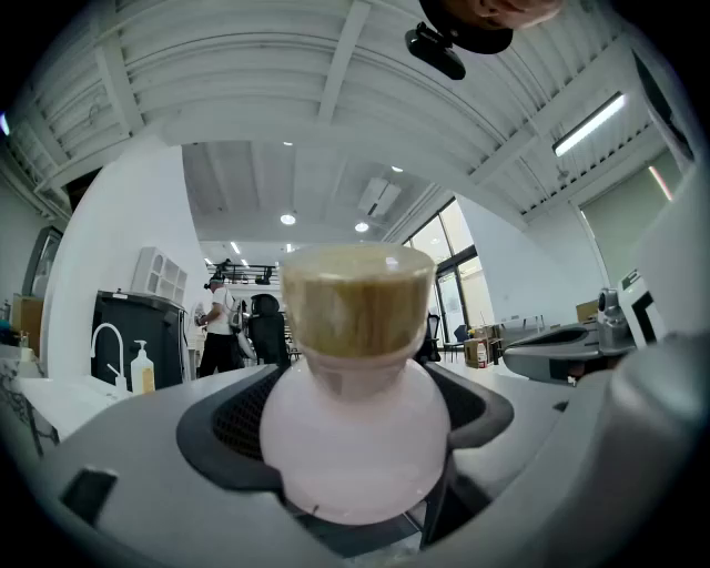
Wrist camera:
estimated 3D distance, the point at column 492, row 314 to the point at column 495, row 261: 1.27 meters.
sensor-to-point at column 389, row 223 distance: 6.58 meters.
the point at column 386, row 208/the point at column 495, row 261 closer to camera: The point at column 495, row 261.
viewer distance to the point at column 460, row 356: 3.55 meters.
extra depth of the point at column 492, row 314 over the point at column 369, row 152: 2.06 meters.
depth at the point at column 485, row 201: 1.85 meters.
